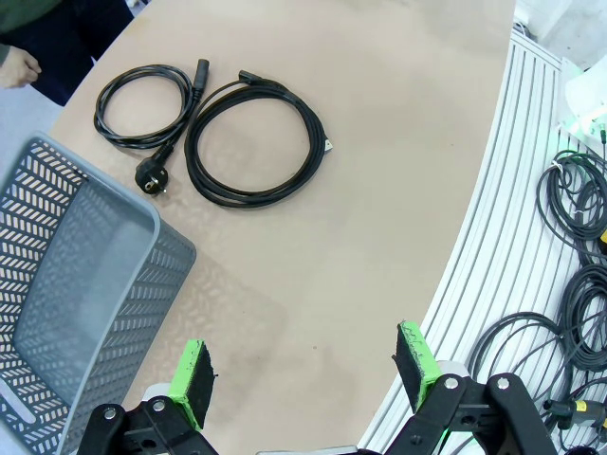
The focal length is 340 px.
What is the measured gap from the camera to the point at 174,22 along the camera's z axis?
0.439 metres

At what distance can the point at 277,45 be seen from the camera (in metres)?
0.427

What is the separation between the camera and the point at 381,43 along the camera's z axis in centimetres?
43.1

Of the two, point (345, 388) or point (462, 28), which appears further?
point (462, 28)

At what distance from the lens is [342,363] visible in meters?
0.359

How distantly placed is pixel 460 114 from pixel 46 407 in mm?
662

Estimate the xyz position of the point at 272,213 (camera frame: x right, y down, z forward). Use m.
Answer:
(-0.041, -0.034, 0.385)

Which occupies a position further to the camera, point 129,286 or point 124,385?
point 124,385

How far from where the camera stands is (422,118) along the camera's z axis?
409 mm

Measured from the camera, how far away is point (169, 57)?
0.425 metres

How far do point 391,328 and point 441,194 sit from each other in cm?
17.1

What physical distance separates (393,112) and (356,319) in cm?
26.3

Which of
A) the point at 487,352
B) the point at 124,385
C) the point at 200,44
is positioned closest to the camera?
the point at 124,385

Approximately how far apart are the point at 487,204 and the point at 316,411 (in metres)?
0.451

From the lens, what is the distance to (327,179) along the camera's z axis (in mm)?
393

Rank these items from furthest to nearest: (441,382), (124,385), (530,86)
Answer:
1. (530,86)
2. (124,385)
3. (441,382)

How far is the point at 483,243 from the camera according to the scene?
1.772ft

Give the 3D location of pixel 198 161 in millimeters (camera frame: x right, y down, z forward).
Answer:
(-132, -99, 387)

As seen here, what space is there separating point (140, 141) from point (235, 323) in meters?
0.257

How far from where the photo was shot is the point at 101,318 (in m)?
0.359

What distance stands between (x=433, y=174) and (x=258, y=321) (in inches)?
10.67

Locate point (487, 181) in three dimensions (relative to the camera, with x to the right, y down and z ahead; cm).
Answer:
(32.4, -11.4, 55.8)
